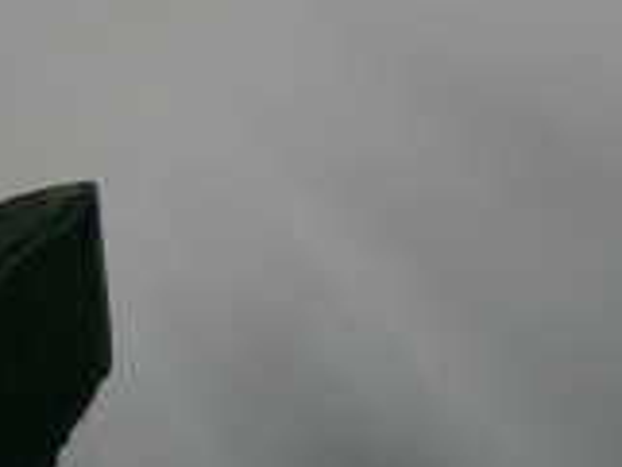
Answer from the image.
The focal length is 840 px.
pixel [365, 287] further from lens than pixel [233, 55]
no
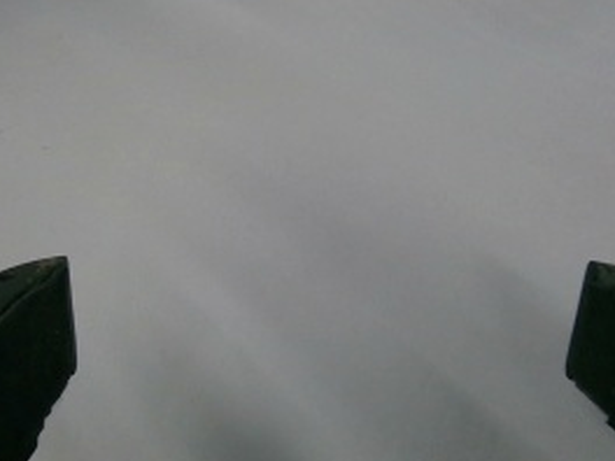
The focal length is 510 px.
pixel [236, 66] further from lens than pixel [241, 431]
yes
